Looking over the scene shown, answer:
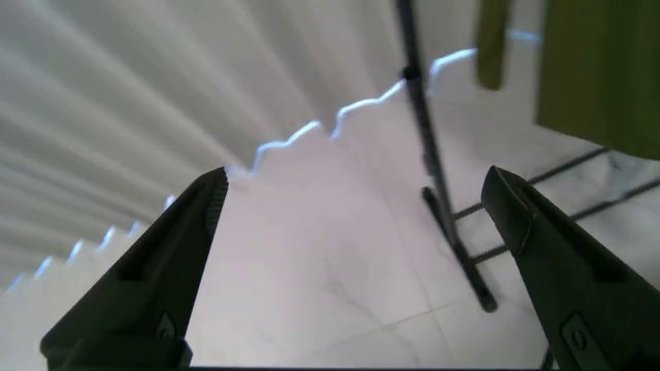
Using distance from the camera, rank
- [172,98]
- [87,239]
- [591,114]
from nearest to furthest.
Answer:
[591,114], [172,98], [87,239]

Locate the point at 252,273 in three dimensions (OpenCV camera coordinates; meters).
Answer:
(-0.285, 0.322, 1.234)

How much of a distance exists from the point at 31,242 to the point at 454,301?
69.20 inches

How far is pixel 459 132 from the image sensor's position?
3.848 feet

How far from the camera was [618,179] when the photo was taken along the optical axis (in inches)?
36.69

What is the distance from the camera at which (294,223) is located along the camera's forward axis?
126.3 centimetres

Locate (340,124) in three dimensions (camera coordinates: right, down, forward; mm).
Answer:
(48, -260, 1387)

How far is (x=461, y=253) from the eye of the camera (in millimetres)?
978

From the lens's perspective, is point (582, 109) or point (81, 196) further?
point (81, 196)

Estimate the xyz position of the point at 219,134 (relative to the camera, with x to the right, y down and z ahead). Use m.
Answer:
(-0.417, -0.199, 1.262)

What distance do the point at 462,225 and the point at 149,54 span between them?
1067 mm

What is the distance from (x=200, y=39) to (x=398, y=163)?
755mm

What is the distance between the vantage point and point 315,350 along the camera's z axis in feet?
3.401

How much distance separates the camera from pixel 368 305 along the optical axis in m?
1.036

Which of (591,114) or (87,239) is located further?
(87,239)

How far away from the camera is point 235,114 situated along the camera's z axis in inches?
49.46

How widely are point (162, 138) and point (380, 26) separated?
2.816 ft

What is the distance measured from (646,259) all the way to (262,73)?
120.9 cm

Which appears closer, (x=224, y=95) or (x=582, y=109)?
(x=582, y=109)

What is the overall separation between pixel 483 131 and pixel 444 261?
0.471 m

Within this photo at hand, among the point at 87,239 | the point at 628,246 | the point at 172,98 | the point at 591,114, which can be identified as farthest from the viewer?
the point at 87,239

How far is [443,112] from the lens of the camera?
123.1 centimetres

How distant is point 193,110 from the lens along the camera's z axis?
3.742 ft
